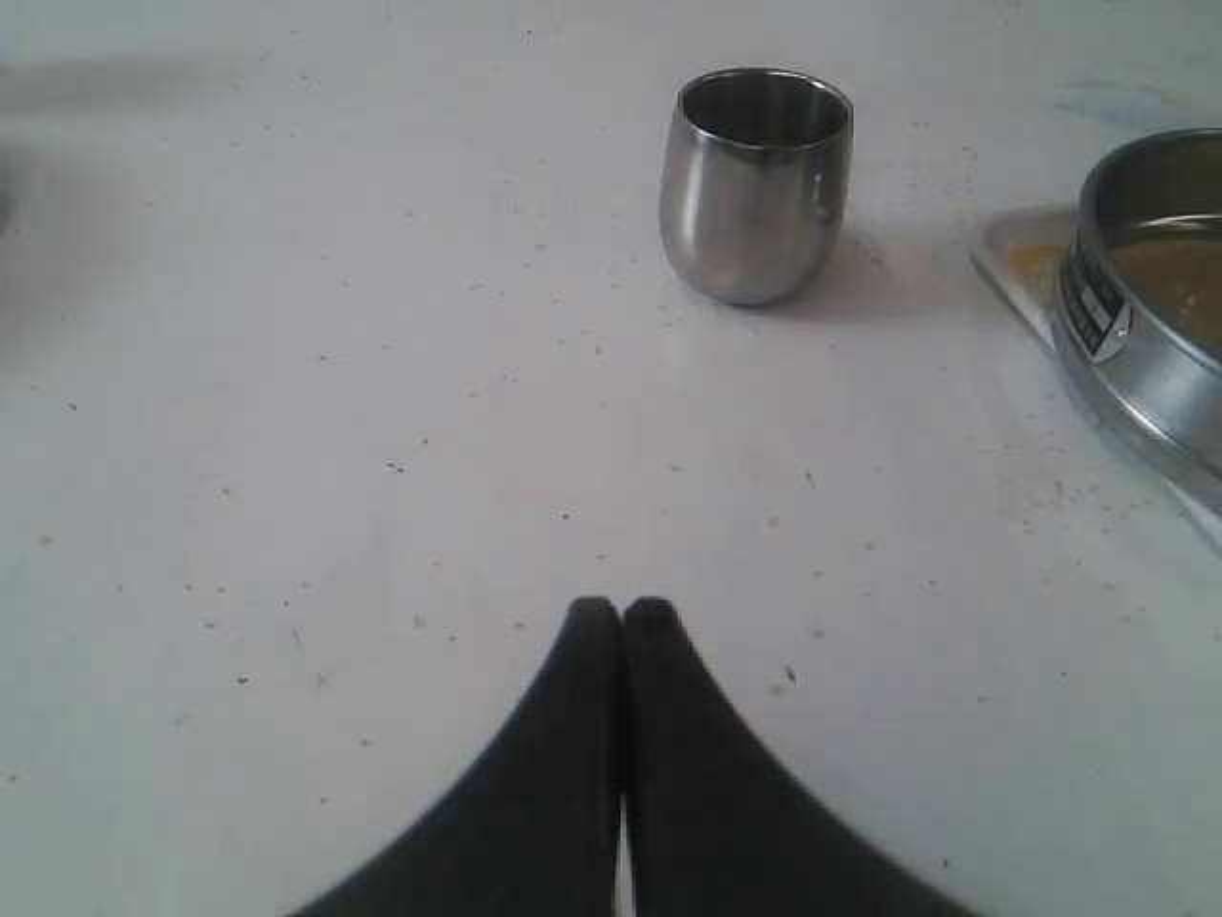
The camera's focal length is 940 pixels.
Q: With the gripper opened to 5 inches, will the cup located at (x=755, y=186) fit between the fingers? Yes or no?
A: Yes.
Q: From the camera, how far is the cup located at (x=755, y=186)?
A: 14.2 inches.
